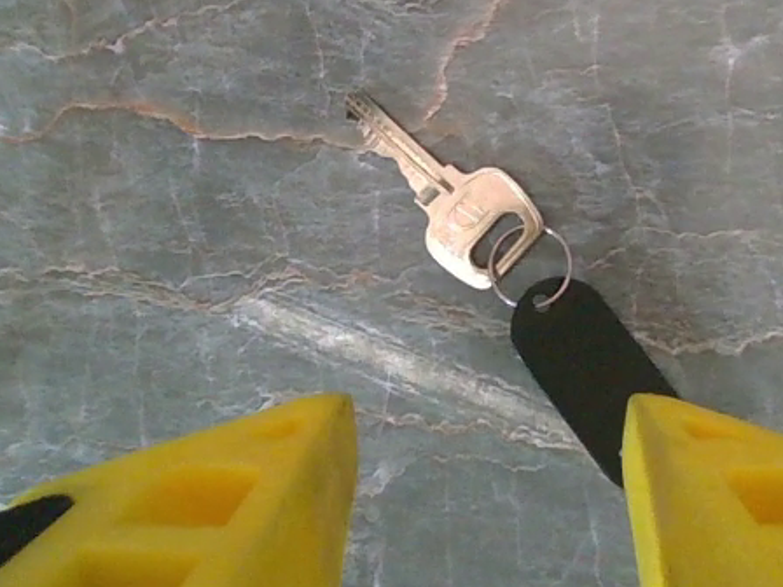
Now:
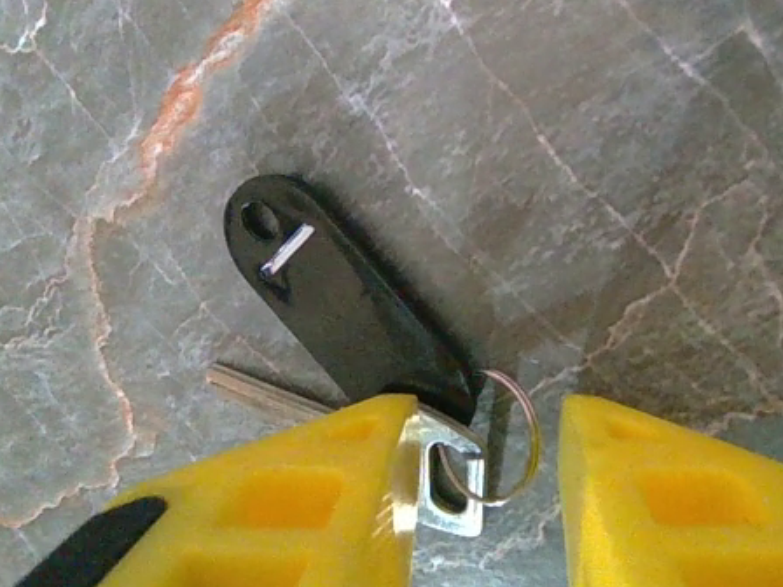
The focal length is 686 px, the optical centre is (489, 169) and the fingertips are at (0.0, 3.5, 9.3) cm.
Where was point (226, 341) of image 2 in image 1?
[592, 101]
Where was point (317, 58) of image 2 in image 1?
out of view
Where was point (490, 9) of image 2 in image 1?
out of view
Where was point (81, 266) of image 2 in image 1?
out of view
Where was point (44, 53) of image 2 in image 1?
out of view
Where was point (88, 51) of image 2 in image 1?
out of view
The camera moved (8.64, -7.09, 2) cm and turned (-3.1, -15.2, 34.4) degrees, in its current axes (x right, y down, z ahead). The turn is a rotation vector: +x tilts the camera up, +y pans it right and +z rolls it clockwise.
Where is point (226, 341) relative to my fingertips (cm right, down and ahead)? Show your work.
Match in image 1: (592, 101)
Lens distortion: small
With the camera's turn undone = (592, 101) rotated by (3.1, 15.2, -34.4) degrees = (706, -47)
Disparity in x = 706 - 226 = 480 px
Pixels from centre = 706 - 489 = 217 px
Depth = (focal length × move right - pixels from centre × move ahead) / disparity = (686 × 8.64 - 217 × 2) / 480 = (5927.04 - 434) / 480 = 5493.04 / 480 = 11.4 cm
Right of the camera = (x - centre x) × depth / focal length = (226 - 489) × 11.4 / 686 = -4.4 cm
Down from the camera = (y - centre y) × depth / focal length = (341 - 169) × 11.4 / 686 = 2.9 cm
Offset = (right, down, depth) - fingertips = (-4.4, 2.9, 11.4) - (0.0, 3.5, 9.3) = (-4.4, -0.6, 2.1) cm
Between the fingers? no
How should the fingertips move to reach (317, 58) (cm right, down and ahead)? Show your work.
Match in image 1: out of view, so can't triangulate
Depth ≈ 9.3 cm
Right of the camera = (x - centre x) × depth / focal length = (317 - 489) × 9.3 / 686 = -2.3 cm
Down from the camera = (y - centre y) × depth / focal length = (58 - 169) × 9.3 / 686 = -1.5 cm
Offset = (right, down, depth) - fingertips = (-2.3, -1.5, 9.3) - (0.0, 3.5, 9.3) = (-2.3, -5.0, 0.0) cm
Between the fingers? no
